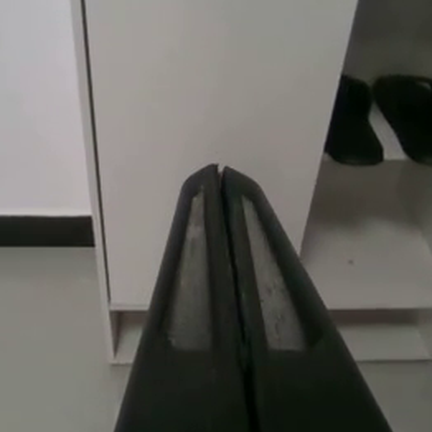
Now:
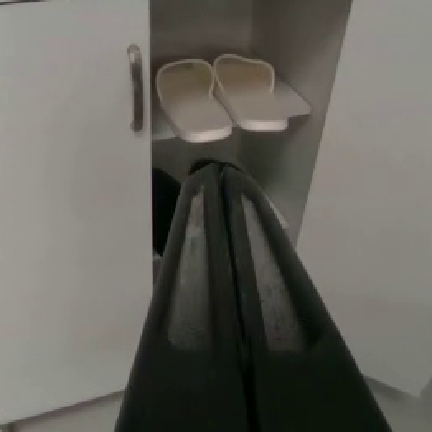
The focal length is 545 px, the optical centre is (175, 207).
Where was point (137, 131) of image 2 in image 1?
out of view
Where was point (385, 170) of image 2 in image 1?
out of view
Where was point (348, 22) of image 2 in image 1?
out of view
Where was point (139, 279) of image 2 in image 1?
[307, 158]
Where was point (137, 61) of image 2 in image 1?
out of view
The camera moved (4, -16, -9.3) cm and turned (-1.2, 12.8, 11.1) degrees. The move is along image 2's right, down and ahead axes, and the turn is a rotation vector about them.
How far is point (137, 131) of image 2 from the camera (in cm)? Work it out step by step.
Match in image 1: out of view, so can't triangulate
Depth by eye ~ 51.8 cm
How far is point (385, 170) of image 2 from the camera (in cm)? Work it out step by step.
Match in image 1: out of view, so can't triangulate
Depth by eye ~ 62.2 cm
